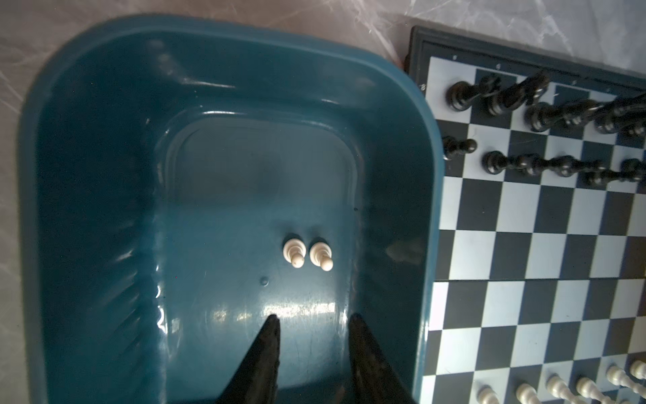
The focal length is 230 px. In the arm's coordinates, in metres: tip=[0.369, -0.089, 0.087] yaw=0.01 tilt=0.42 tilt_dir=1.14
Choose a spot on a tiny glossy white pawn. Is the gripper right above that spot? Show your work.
Tiny glossy white pawn: at (319, 251)
Spot straight below the gripper: (294, 265)
Gap right in the image ≈ 0.016 m
Gap up in the image ≈ 0.011 m
Image right, in the arm's axes = (cos(yaw), sin(yaw)) = (cos(0.01), sin(0.01)) = (1.000, 0.010)
Image up, in the arm's axes = (-sin(yaw), cos(yaw)) = (-0.010, 1.000)
Move = gap right × image right + gap up × image up = 0.016 × (1.000, 0.010) + 0.011 × (-0.010, 1.000) = (0.016, 0.011) m
Goal = tip + move = (0.369, -0.089) + (0.016, 0.011) = (0.385, -0.078) m
Distance to move = √(0.016² + 0.011²) = 0.019 m
Lined up (within 0.02 m)? 0.019 < 0.02, so yes
